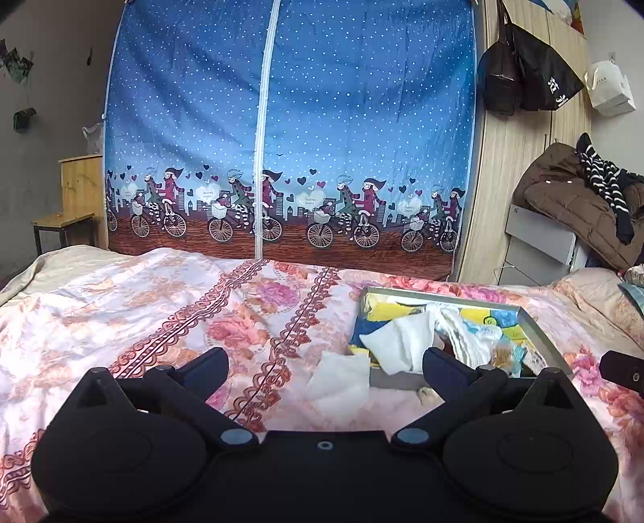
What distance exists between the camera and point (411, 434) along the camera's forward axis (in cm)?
6.0

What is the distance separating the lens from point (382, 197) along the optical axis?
1108mm

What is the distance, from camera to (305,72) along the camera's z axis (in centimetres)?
89.7

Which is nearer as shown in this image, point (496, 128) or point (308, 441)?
point (308, 441)

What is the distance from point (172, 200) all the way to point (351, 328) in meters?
0.93

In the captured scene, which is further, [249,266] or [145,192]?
[145,192]

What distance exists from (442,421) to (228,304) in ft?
1.65

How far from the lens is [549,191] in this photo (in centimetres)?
84.4

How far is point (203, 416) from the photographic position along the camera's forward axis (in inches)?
2.62

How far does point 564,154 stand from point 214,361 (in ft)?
4.98

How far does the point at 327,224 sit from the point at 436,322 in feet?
2.60

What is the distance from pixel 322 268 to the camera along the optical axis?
0.74 metres

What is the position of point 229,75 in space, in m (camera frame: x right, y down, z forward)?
(-0.351, -0.739, 0.877)

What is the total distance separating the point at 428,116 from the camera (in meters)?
0.99

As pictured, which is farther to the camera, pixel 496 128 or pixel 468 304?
pixel 496 128

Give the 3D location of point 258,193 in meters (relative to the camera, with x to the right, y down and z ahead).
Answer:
(-0.247, -0.309, 1.064)

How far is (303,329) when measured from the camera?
1.626ft

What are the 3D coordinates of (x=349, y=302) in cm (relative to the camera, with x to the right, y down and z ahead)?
(4.8, 4.9, 59.3)

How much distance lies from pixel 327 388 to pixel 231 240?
0.92m

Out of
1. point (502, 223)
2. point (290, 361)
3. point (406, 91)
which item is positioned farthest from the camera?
point (502, 223)

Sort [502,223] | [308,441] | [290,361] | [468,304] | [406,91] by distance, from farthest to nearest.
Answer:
[502,223], [406,91], [468,304], [290,361], [308,441]

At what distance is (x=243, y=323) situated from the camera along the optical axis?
1.572 ft

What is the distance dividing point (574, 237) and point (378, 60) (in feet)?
3.06
